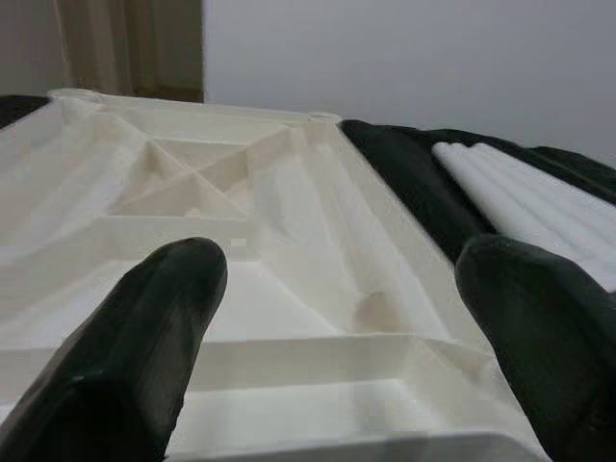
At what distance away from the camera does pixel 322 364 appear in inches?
7.10

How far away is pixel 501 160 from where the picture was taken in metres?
0.457

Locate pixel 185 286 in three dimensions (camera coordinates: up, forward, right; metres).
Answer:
(-0.011, 0.074, -0.024)

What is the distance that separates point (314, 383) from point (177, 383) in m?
0.120

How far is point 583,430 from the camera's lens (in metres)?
0.064

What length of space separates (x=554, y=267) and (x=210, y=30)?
59.2cm

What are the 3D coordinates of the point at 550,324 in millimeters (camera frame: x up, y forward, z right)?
(-17, 69, 42)

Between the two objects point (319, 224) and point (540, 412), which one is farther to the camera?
point (319, 224)

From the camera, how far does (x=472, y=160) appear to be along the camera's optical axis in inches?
17.46

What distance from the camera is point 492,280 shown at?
0.085m

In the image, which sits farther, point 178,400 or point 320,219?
point 320,219

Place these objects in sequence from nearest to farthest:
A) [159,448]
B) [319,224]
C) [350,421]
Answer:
[159,448] → [350,421] → [319,224]

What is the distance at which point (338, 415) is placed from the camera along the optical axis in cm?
16.7

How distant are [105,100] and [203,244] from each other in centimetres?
33.6

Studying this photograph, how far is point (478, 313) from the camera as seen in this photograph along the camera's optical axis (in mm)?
93

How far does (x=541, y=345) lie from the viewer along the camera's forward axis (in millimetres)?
73

